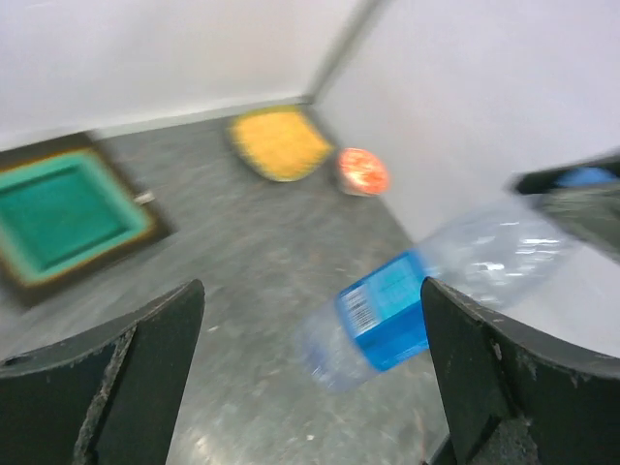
Operator: Is the bottle within 2 inches of the gripper's line of approach?
A: No
B: Yes
Robot: A
Operator: At what distance from the camera does the bottle appear?
A: 2.1 inches
B: 18.9 inches
C: 4.4 inches
D: 9.1 inches
Robot: D
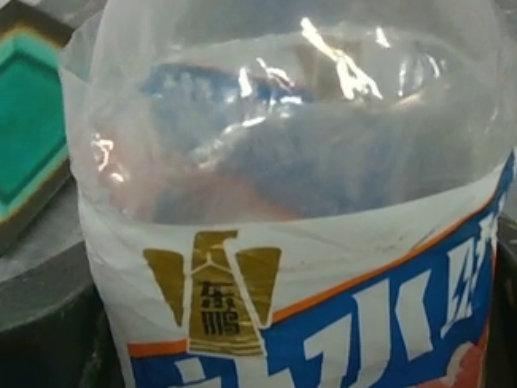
Operator: At what distance from the camera does the bottle appear?
A: 6.5 inches
B: 3.1 inches
C: 1.4 inches
Robot: B
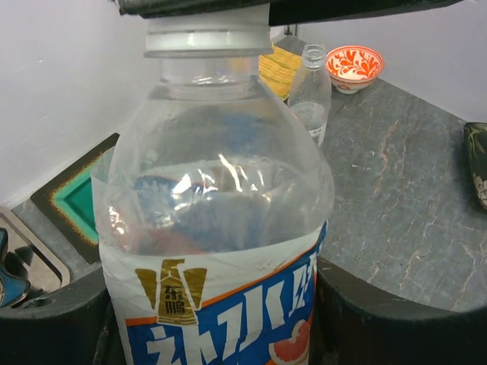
Operator: At what distance from the camera does the bottle at <310, 95> appear?
A: 18.0 inches
B: 12.3 inches
C: 5.7 inches
D: 8.3 inches
Robot: A
